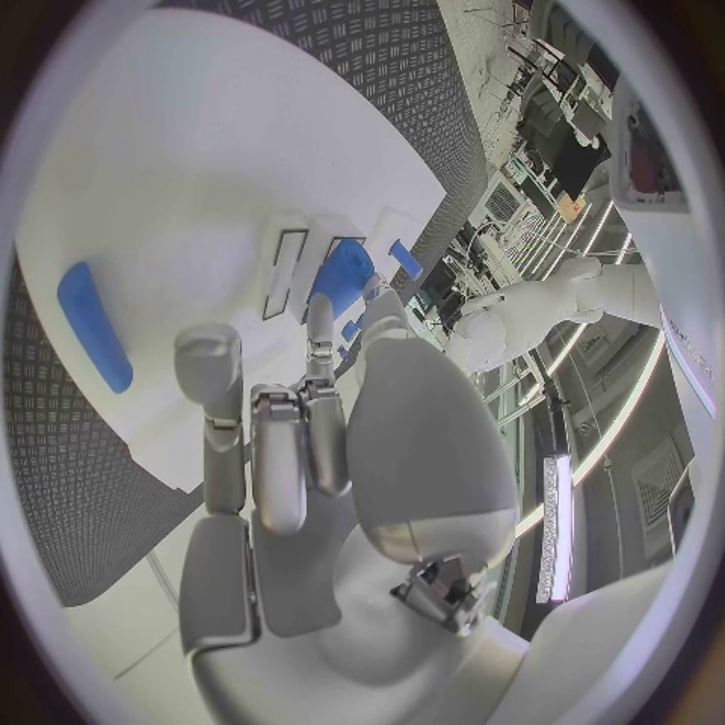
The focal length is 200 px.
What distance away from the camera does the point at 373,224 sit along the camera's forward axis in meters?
0.168

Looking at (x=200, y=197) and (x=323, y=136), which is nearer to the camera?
(x=200, y=197)

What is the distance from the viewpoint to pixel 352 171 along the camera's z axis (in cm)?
10.7

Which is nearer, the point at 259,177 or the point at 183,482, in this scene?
the point at 259,177

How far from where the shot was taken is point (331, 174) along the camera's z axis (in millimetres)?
98

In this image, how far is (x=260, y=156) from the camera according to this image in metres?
0.063

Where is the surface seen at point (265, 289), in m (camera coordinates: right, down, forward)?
(-0.055, -0.035, 0.113)

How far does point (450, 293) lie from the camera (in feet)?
5.464

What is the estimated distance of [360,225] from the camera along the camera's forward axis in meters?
0.154

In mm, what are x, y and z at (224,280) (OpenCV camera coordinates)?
(-70, -35, 91)

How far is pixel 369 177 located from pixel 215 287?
115 mm

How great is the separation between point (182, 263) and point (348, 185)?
0.338 feet

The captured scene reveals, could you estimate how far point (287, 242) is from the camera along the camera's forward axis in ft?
0.314

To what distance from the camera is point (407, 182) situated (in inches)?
6.22

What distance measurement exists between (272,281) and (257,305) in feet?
0.085

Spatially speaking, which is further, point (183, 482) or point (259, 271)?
point (183, 482)

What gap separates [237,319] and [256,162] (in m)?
0.079
